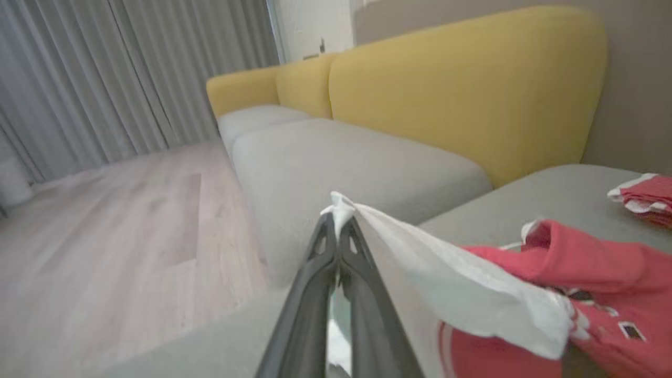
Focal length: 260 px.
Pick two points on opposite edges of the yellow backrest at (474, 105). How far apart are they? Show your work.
Physical span ≈ 45.4 cm
Edges: (458, 22), (490, 179)
Span in the image = √((490 - 458)² + (179 - 22)²) = 160 px
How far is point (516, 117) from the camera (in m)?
0.597
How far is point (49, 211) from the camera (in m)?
1.753
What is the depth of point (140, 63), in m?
2.598
